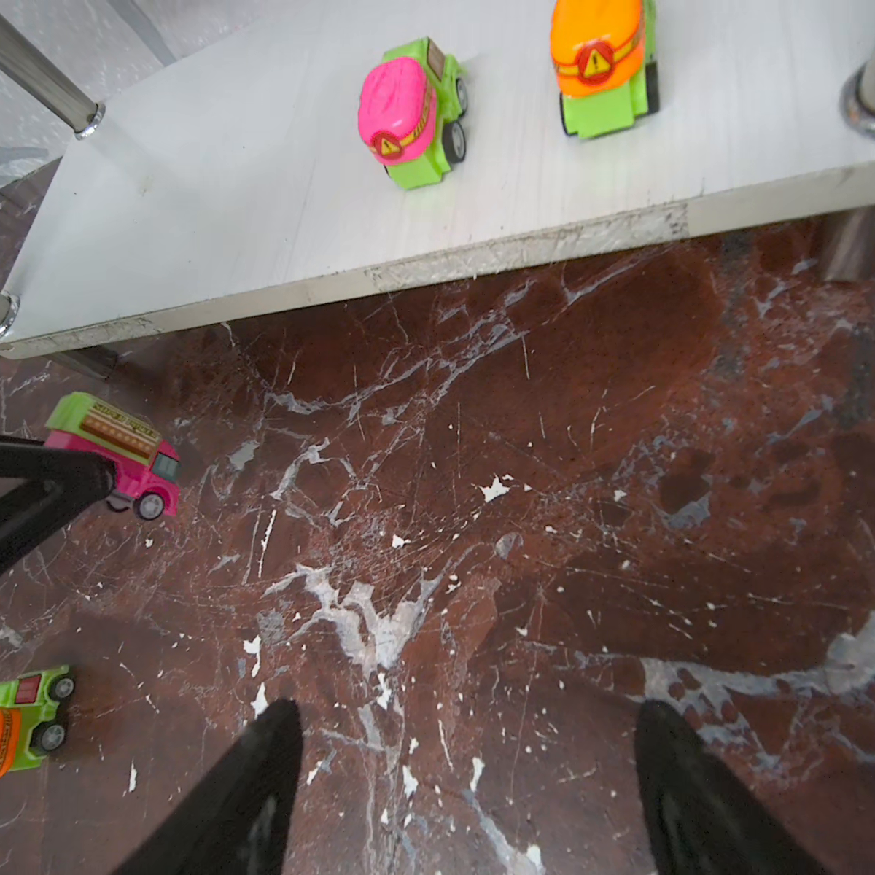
Q: If a scanner swept across the photo starting from its right edge, which would it reach first, the orange-topped green car located at <604, 31> or the pink-and-green car located at <414, 101>?
A: the orange-topped green car
Q: If the orange-topped green car located at <604, 31> were moved halfway toward the pink-and-green car located at <414, 101>, would it then be right of the pink-and-green car located at <414, 101> in the camera's view?
A: yes
